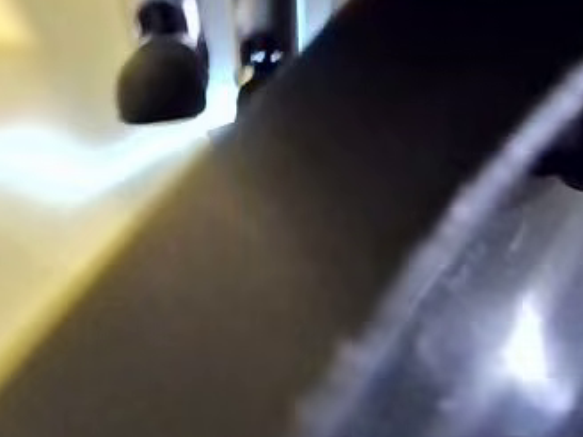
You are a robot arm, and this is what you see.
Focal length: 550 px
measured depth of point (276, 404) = 3.4 inches
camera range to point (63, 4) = 6.5 inches
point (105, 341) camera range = 4.3 inches
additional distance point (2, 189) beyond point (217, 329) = 2.3 inches
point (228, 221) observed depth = 4.0 inches
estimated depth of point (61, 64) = 6.6 inches
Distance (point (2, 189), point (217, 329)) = 3.7 inches
